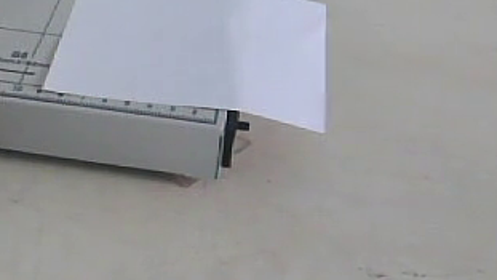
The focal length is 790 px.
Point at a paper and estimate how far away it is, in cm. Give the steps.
Position in the image: (151, 37)
Opposite edges: (67, 24), (325, 64)
Span in the image = √((325 − 67)² + (64 − 24)²) = 261 px
Physical span ≈ 12.9 cm
Distance = focal length × physical span ÷ span in the image = 790 × 12.9 ÷ 261 = 39.0 cm
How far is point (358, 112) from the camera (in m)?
0.407
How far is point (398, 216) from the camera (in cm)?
35.5
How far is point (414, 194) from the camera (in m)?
0.366
